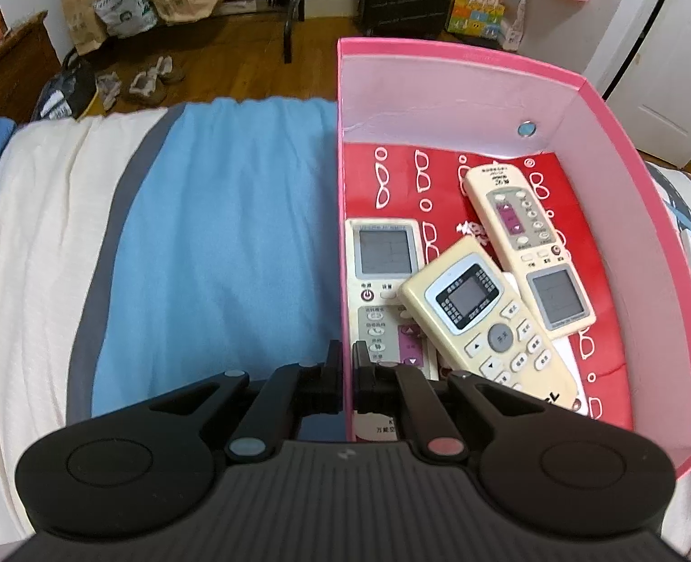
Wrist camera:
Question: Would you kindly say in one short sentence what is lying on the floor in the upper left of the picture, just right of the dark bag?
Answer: It is a pair of shoes.

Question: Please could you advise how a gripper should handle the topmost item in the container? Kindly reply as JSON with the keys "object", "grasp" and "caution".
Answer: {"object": "cream remote control with a round grey button", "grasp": "close the fingers gently on its two long sides near the middle", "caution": "avoid pressing the buttons or screen, and lift it clear of the other remotes and the container walls"}

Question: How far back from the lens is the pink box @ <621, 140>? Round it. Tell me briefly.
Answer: It's 16 centimeters away.

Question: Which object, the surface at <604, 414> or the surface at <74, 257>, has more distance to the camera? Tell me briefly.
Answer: The surface at <74, 257>, by depth.

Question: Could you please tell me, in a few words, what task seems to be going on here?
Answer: Picking or placing remote controls

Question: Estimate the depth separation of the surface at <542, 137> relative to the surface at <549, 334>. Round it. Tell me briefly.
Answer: Depth difference is 6 centimeters.

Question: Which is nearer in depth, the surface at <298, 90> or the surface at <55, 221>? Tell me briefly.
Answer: The surface at <55, 221> is nearer the lens.

